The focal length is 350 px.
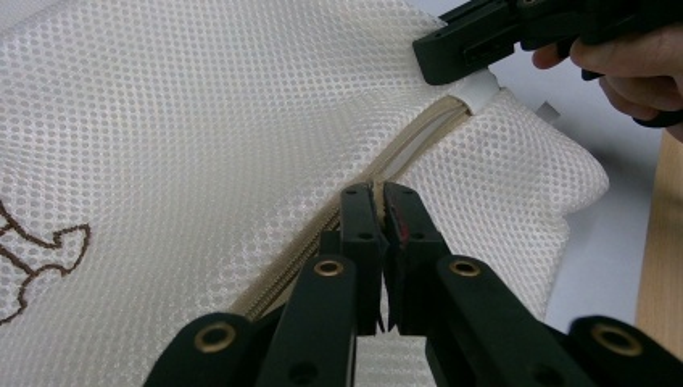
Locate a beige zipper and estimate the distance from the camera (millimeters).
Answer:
(419, 137), 148 millimeters

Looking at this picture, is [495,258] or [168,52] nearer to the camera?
[495,258]

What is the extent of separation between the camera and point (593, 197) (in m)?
0.160

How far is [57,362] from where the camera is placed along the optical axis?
90 mm

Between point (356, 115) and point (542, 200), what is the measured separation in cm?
9.2

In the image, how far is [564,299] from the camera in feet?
0.540

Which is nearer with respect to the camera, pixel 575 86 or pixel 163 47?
pixel 163 47

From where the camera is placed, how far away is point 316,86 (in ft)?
0.579

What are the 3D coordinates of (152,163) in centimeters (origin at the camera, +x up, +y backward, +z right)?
(1.4, -16.5, -9.0)

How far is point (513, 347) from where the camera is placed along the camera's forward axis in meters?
0.051

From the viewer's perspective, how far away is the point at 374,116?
15.5cm

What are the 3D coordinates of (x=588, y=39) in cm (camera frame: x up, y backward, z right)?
(6.6, -14.8, 10.5)

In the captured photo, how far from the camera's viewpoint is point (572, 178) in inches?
6.23

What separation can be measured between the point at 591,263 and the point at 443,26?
0.141 metres

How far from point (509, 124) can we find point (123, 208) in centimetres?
17.8

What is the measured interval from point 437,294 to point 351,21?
0.147 m

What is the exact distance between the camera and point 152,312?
0.097 m

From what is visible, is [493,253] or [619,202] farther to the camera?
[619,202]
